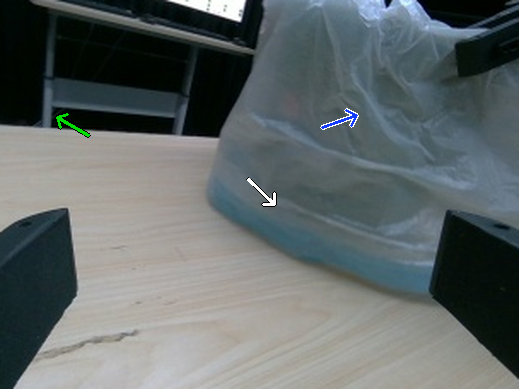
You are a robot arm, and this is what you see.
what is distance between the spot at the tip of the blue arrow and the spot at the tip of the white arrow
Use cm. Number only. 10
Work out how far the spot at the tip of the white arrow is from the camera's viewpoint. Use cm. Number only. 33
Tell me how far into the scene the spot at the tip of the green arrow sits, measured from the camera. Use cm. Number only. 201
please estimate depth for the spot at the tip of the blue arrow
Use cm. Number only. 29
